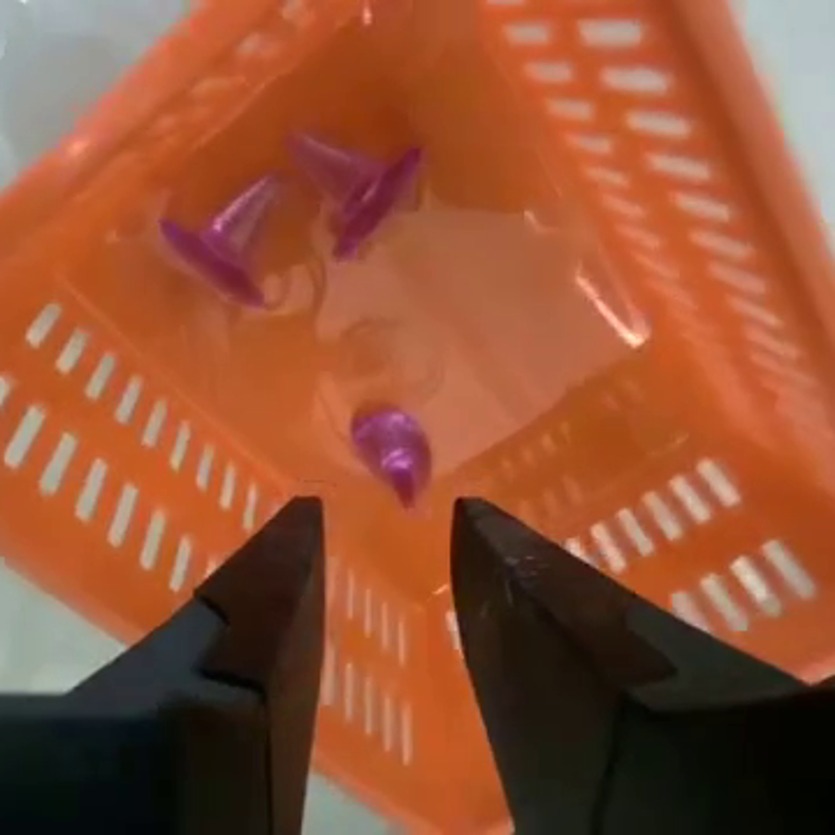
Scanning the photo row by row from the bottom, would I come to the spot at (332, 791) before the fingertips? yes
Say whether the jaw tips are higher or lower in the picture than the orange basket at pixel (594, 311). lower
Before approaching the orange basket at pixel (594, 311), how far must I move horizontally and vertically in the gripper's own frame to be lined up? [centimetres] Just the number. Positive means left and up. -4.5, 2.1
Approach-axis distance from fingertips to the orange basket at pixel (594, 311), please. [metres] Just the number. 0.060
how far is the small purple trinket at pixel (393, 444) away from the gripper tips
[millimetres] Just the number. 61
